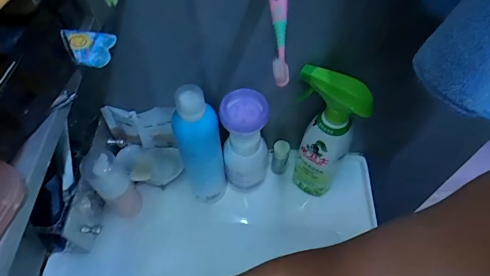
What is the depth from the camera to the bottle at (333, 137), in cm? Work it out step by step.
Opposite edges: (327, 68), (318, 196)
True span across the view ≈ 18.4 cm
Span in the image = √((327 - 318)² + (196 - 68)²) = 128 px
Focal length ≈ 360 px
Depth = focal length × true span / span in the image = 360 × 18.4 / 128 = 51.7 cm
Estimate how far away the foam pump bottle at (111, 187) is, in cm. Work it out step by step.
Opposite edges: (87, 153), (140, 211)
True span across the view ≈ 11.3 cm
Span in the image = √((140 - 87)² + (211 - 153)²) = 79 px
Depth = focal length × true span / span in the image = 360 × 11.3 / 79 = 51.5 cm
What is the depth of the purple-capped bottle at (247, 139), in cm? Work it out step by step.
Opposite edges: (243, 88), (243, 191)
True span across the view ≈ 15.4 cm
Span in the image = 191 - 88 = 103 px
Depth = focal length × true span / span in the image = 360 × 15.4 / 103 = 53.8 cm
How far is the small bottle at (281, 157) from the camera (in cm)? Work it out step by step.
Opposite edges: (283, 139), (277, 174)
True span across the view ≈ 5.8 cm
Span in the image = √((283 - 277)² + (174 - 139)²) = 36 px
Depth = focal length × true span / span in the image = 360 × 5.8 / 36 = 58.0 cm
